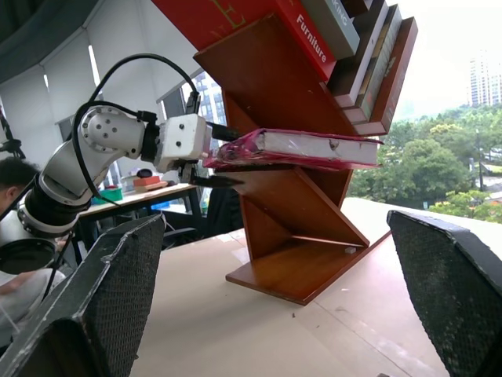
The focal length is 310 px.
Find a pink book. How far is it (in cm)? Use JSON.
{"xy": [263, 147], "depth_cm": 27.9}
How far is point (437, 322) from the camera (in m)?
0.08
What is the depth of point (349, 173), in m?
0.47
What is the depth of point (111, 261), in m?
0.07
